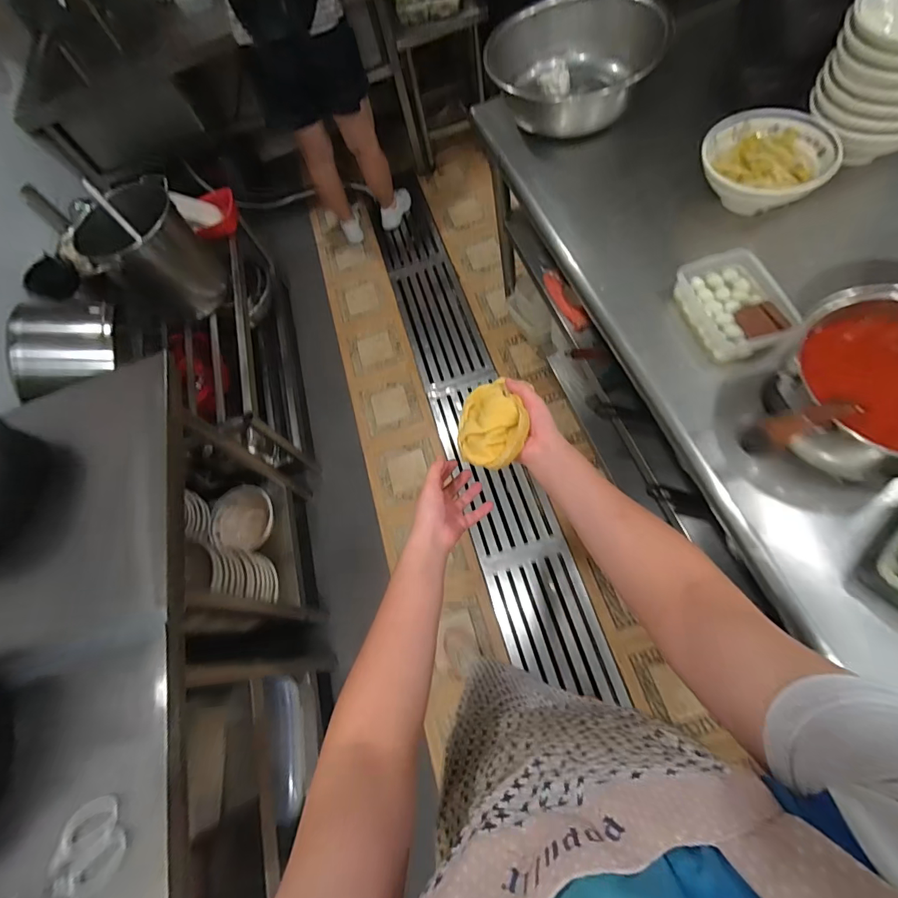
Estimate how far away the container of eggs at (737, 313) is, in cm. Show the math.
Endpoints: (703, 257), (763, 350)
True size: about 18.8 cm
Size in pixels = sqrt((763 - 703)^2 + (350 - 257)^2) = 111 px
Focal length: about 440 px
Distance from the camera = focal length * true size / size in pixels = 440 * 18.8 / 111 = 74.5 cm
